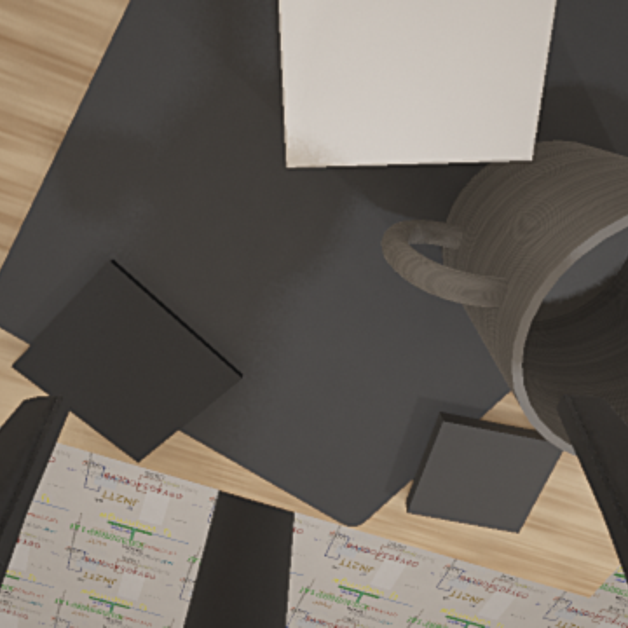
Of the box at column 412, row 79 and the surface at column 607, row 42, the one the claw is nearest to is the box at column 412, row 79.
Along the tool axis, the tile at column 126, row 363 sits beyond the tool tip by 12.4 cm.
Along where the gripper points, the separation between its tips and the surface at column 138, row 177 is 15.8 cm.
